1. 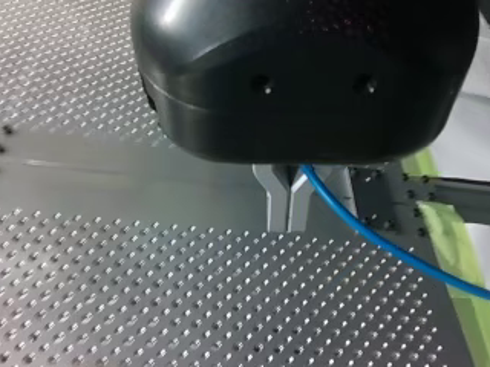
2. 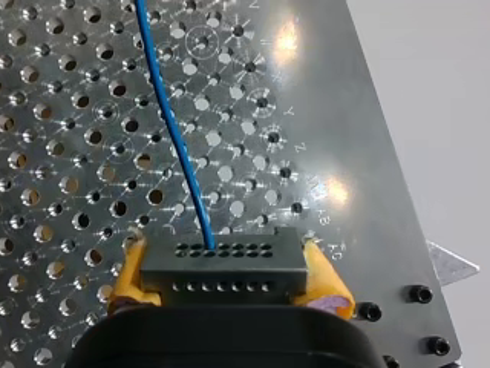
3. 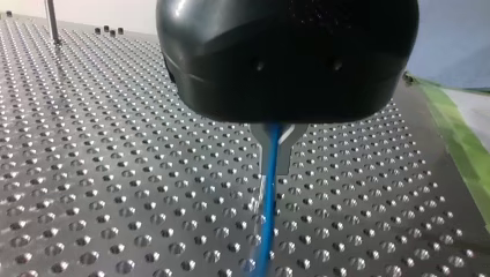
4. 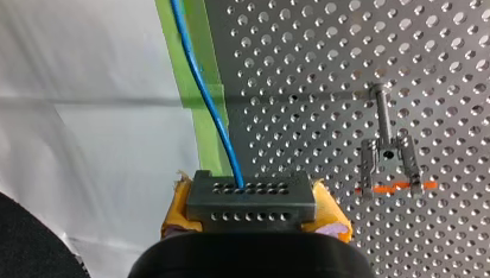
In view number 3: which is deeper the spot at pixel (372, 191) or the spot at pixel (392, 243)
The spot at pixel (372, 191).

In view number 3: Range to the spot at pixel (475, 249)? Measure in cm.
22.2 centimeters.

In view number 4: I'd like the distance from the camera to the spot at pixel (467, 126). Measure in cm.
32.3 centimeters.

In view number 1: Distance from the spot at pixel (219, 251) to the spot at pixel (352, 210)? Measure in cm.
18.1 centimeters.

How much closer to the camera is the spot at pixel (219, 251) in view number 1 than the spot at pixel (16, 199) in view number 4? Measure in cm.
8.4 centimeters.

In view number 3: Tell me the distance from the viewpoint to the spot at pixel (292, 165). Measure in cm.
29.1 centimeters.

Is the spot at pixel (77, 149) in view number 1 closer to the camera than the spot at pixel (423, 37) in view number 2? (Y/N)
N.

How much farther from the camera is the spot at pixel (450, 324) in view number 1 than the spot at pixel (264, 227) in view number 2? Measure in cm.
24.2 centimeters.

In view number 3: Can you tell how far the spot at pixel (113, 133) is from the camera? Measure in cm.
30.8 centimeters.

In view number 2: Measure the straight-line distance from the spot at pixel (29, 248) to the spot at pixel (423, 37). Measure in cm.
25.0 centimeters.

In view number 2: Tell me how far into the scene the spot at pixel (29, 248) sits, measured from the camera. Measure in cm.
23.0 centimeters.

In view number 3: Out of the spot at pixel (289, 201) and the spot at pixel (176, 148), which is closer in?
The spot at pixel (289, 201).

